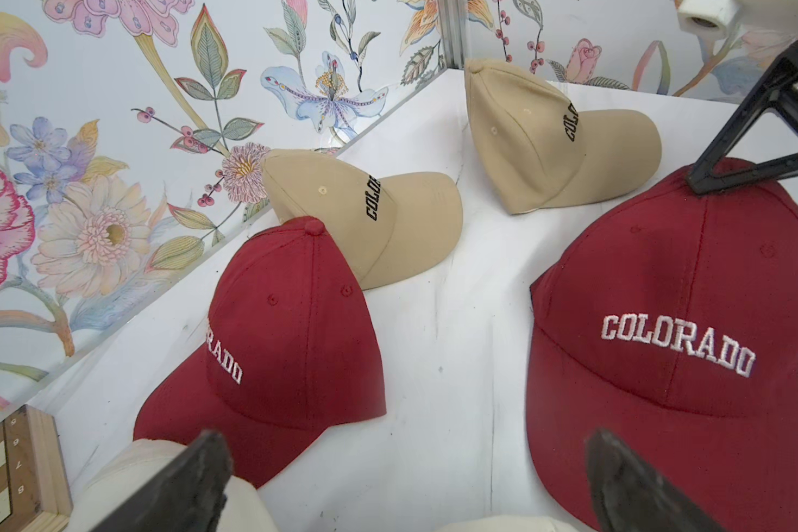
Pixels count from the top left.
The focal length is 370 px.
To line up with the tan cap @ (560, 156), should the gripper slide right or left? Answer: right
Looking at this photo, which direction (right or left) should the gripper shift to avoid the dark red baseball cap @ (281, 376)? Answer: right
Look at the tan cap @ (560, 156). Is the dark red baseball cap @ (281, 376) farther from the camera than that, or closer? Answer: closer
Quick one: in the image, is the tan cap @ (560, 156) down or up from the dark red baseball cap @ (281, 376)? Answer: up
